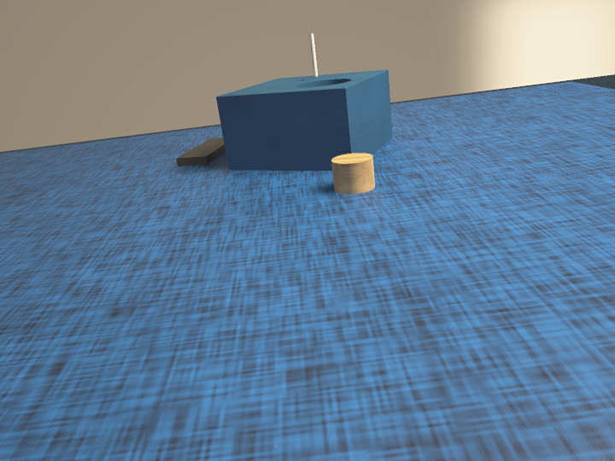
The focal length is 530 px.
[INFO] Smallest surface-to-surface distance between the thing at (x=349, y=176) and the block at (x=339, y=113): 3.5 centimeters
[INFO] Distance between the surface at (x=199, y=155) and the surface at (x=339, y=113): 17.8 centimeters
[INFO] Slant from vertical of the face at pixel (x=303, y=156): 0°
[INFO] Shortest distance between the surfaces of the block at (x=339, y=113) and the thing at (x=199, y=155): 4.0 centimeters
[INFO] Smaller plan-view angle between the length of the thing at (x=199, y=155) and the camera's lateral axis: 78°
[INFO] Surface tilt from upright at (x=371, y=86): 0°
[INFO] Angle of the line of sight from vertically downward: 69°
